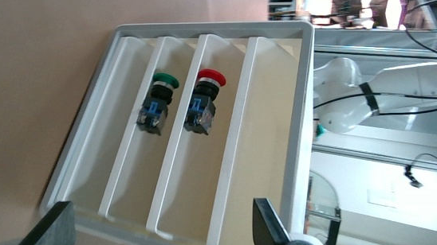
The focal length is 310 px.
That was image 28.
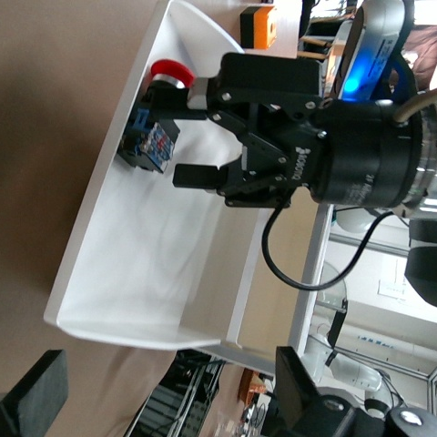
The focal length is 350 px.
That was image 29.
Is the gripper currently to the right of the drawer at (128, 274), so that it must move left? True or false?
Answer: true
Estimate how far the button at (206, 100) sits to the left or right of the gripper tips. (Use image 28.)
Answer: right 37mm
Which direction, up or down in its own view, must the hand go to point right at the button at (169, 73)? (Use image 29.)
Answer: up
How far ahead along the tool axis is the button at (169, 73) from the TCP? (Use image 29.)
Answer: 109mm
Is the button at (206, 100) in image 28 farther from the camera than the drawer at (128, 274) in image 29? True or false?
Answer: true
